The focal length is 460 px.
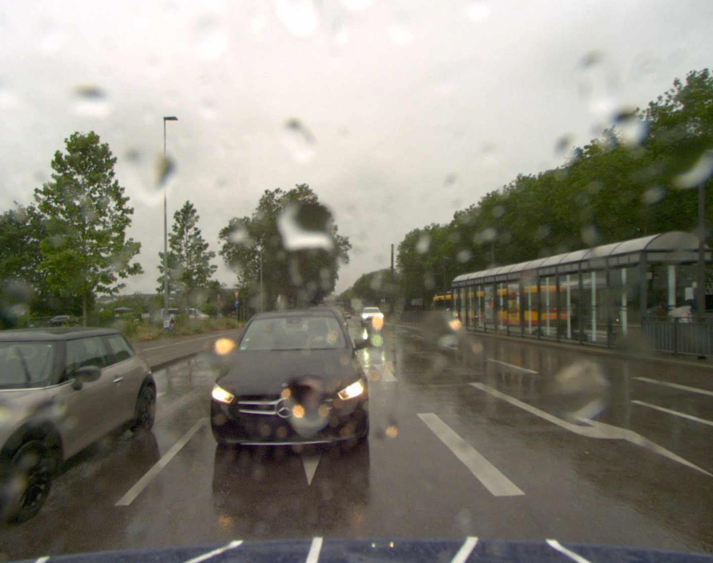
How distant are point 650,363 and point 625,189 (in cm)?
3303

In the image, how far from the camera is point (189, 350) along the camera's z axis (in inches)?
694

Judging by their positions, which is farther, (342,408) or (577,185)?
(577,185)

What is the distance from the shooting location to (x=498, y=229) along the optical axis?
62.4m

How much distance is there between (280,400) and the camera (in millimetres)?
4527

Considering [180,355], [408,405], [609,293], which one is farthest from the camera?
[180,355]

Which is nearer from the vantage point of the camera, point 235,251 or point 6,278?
point 6,278

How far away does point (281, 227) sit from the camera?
181ft

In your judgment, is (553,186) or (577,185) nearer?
(577,185)

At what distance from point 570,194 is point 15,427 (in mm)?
47638

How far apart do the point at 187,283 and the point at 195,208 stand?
5.37m

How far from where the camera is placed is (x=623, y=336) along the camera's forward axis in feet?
43.6

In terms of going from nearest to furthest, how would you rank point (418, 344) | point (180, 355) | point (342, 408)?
point (342, 408) < point (180, 355) < point (418, 344)

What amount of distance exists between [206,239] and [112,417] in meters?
26.9

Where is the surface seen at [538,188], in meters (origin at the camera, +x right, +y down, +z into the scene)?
(21.55, -11.01, 58.10)

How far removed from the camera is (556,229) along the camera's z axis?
2566 inches

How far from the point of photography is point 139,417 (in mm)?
5405

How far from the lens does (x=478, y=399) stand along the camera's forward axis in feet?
26.4

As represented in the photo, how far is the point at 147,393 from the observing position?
562 cm

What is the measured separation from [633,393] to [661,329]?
4.10 metres

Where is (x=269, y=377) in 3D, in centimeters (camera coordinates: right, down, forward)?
(-98, 107, 495)

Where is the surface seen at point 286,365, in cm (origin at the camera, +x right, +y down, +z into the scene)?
(-87, 102, 540)

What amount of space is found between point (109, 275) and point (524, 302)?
649 inches
